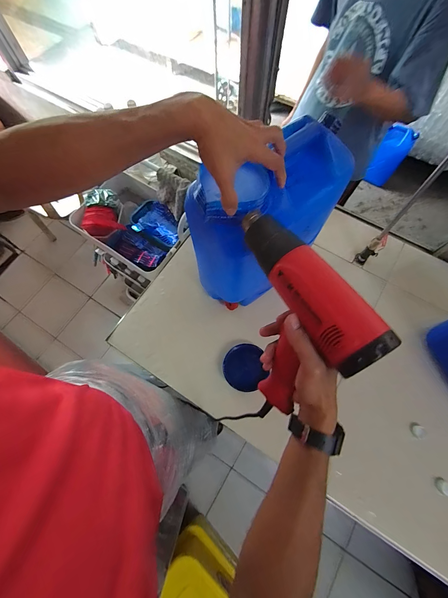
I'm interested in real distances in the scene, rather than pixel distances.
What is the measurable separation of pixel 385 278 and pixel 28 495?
91.8 cm

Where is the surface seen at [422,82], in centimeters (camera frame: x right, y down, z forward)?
(55.3, -60.1, 73.1)

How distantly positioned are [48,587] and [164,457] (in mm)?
280

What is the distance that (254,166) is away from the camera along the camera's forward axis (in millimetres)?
419

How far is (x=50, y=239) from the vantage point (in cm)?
176.3

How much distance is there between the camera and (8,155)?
0.867 feet

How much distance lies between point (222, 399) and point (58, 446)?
45.6cm

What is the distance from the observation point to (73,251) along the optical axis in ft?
5.678

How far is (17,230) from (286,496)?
2236 millimetres

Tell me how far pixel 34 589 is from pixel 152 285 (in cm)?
68.4

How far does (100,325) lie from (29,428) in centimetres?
149.4

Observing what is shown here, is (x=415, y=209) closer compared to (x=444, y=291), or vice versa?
(x=444, y=291)

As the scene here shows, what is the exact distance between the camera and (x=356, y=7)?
29.86 inches

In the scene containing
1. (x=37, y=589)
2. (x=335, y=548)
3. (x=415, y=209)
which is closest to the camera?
(x=37, y=589)

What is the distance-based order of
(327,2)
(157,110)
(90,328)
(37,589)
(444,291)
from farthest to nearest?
(90,328) → (327,2) → (444,291) → (157,110) → (37,589)

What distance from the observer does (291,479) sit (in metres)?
0.317

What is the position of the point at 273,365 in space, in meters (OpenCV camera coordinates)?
(0.069, 0.092, 0.363)

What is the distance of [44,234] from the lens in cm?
177.2

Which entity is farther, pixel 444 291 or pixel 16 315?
pixel 16 315

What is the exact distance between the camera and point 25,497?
197 mm

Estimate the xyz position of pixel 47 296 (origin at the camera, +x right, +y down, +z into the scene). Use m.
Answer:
(-1.121, -0.017, 1.665)

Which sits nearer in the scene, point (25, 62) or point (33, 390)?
point (33, 390)

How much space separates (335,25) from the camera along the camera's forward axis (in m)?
0.835
